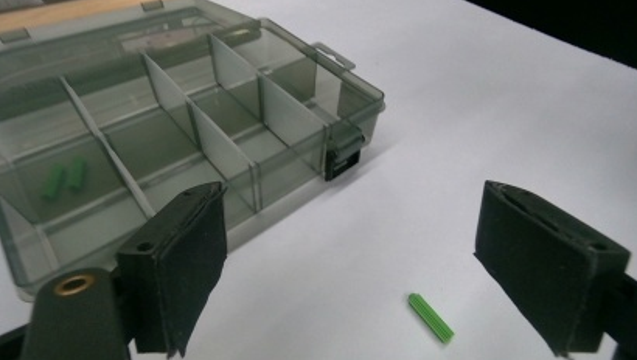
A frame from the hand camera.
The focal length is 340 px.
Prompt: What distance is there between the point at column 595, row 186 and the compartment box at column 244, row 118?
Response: ~24.4 centimeters

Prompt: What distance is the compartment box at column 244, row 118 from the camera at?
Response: ~22.7 centimeters

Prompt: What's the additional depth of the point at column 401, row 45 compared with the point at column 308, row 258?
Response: ~16.0 centimeters

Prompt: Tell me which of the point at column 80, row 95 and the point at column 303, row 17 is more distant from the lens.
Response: the point at column 303, row 17

